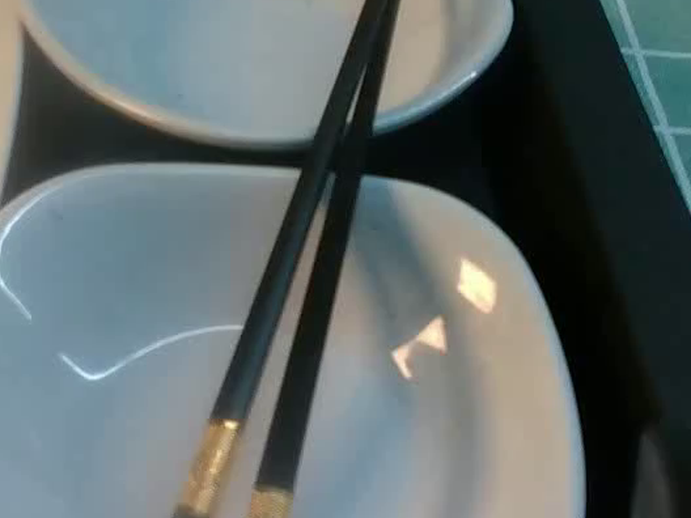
How far apart are the spot at column 419, row 272 and the spot at column 272, row 152 in real space, point to point, in metres? Round it. Leave out the unit. 0.05
What's the distance from my viewpoint to the spot at column 272, row 152, in metres? Round it. Leave out the unit. 0.30
Taking 0.43 meters as the threshold, is the spot at column 479, row 445 beyond it from the camera? no
Give the depth of the spot at column 419, row 272 relative to the camera. Give it in metres. Round it. Leave out the unit. 0.28
Is the spot at column 59, row 253 less than 0.5 meters out from the lens? yes
Give me the range from the camera to the spot at column 364, row 461. Give it in metres. Round it. Leave out the unit. 0.26
